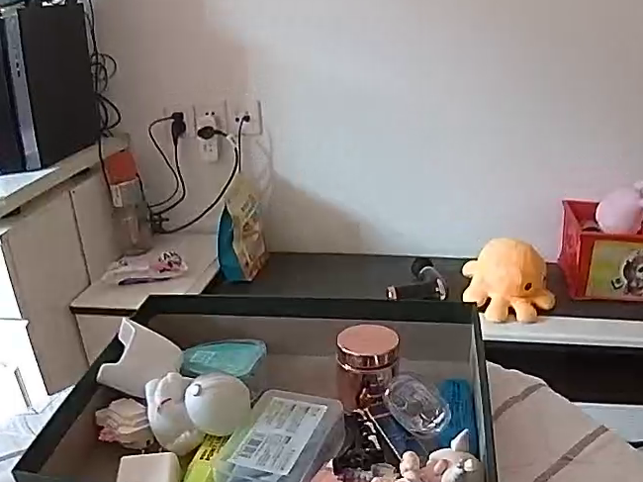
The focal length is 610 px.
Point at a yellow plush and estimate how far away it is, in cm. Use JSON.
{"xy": [508, 274], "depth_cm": 119.0}
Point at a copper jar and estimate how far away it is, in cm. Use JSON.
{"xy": [370, 363], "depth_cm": 43.0}
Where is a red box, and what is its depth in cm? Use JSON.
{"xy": [637, 264], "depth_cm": 120.6}
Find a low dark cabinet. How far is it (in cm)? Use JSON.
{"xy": [622, 326], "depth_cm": 116.2}
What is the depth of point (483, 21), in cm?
122.2
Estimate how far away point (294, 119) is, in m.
1.405
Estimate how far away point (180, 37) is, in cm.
134.4
